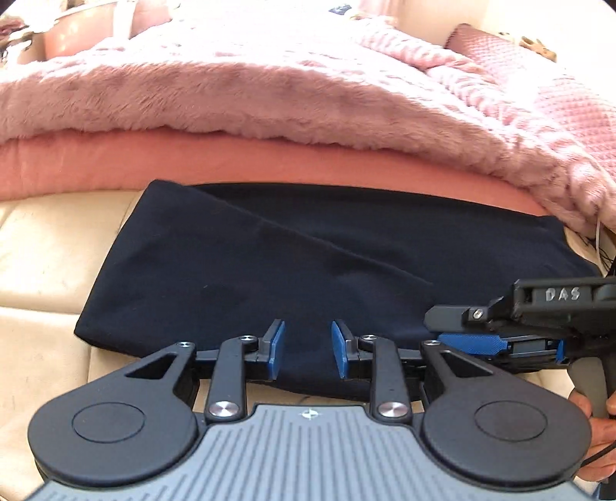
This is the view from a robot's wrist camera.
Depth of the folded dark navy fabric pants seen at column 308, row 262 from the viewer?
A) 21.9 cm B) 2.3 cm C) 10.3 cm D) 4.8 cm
A) 21.9 cm

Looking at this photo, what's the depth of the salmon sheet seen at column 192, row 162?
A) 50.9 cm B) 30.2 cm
B) 30.2 cm

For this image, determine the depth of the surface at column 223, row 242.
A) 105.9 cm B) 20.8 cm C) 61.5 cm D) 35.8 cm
B) 20.8 cm

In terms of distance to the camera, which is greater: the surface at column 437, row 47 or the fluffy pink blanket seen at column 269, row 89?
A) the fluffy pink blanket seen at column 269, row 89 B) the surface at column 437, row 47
B) the surface at column 437, row 47

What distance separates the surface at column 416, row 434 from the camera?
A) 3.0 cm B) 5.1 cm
B) 5.1 cm

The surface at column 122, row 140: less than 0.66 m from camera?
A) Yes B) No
A) Yes

